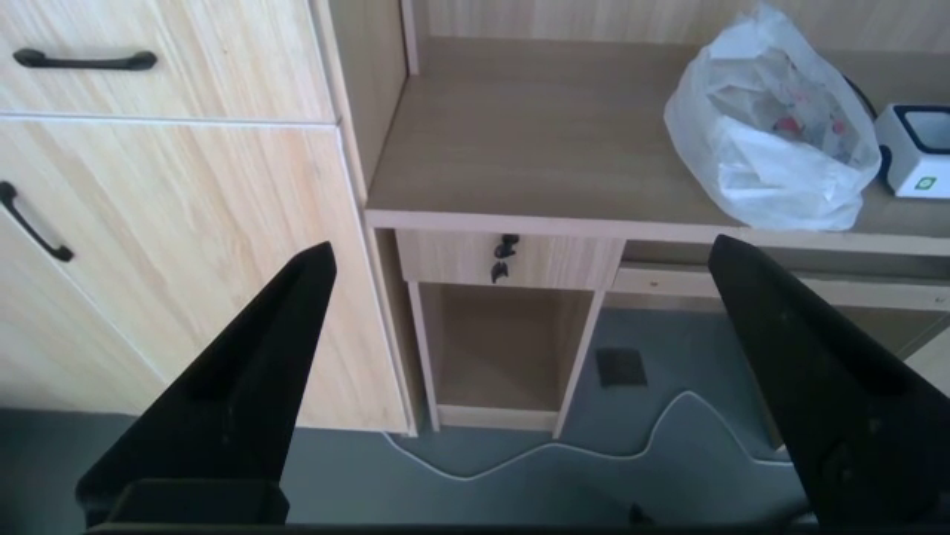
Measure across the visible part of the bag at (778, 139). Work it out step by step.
Actual span ~ 25.7 cm
Endpoints: (699, 55), (854, 219)
Apparent span = sqrt((854 - 699)**2 + (219 - 55)**2) = 226 px
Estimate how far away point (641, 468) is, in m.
0.97
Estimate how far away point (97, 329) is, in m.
0.72
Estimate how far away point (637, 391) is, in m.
1.07
